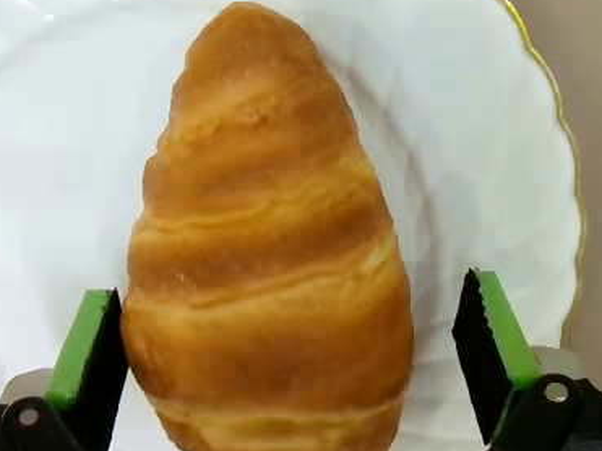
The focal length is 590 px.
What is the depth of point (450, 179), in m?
0.142
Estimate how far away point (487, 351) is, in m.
0.112
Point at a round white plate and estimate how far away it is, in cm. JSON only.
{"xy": [20, 67], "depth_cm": 14.8}
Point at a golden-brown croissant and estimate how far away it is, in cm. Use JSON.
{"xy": [270, 270], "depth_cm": 11.5}
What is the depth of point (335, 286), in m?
0.115
